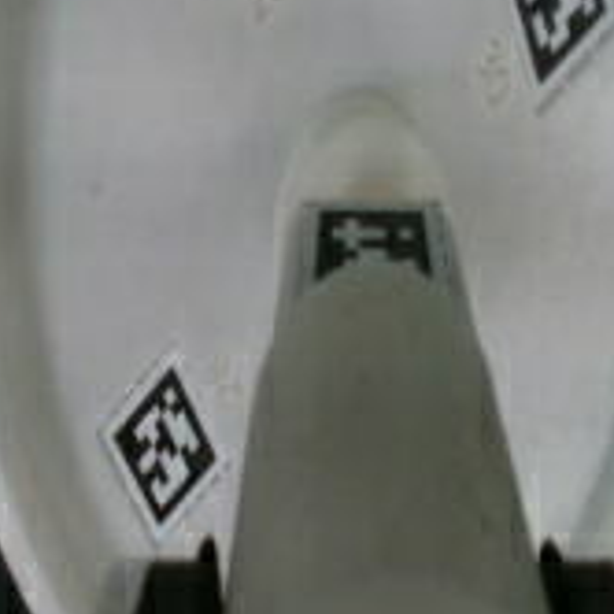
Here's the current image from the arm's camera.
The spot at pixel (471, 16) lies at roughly 0.15 metres from the camera.
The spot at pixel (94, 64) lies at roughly 0.15 metres from the camera.
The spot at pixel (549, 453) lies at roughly 0.18 metres from the camera.
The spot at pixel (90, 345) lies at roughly 0.16 metres from the camera.
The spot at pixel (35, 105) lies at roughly 0.15 metres from the camera.
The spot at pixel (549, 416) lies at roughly 0.17 metres from the camera.
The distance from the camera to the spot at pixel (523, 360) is 0.17 metres.
